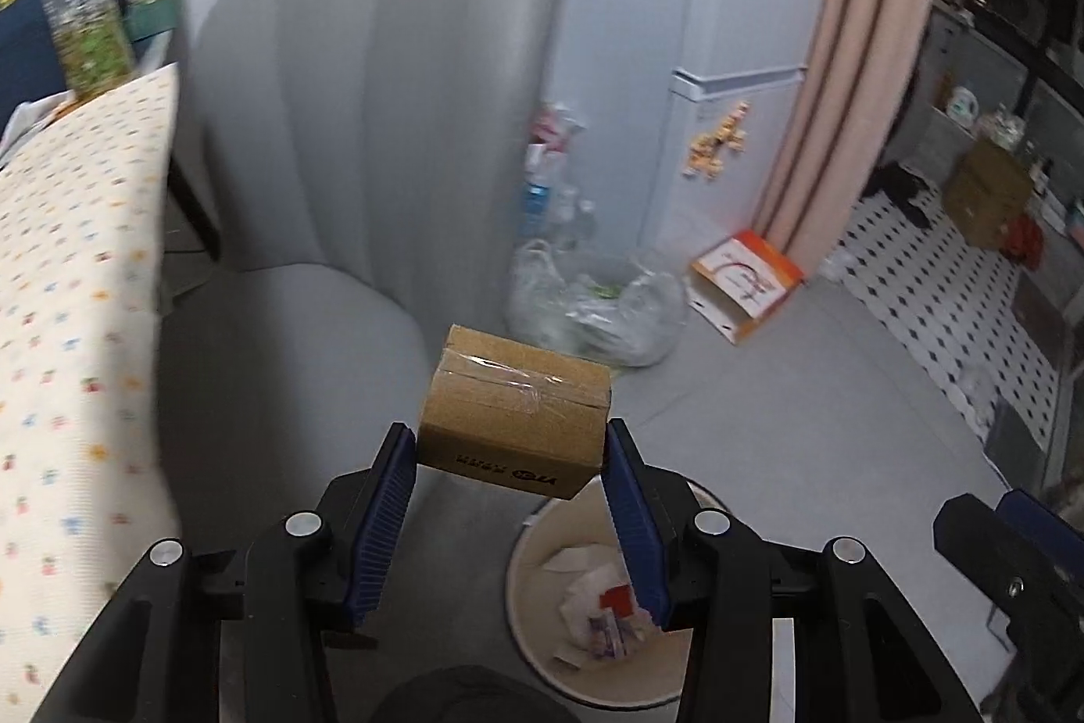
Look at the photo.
**Looking at the small cardboard box @ column 511, row 413, how wide is it?**
1.8 in.

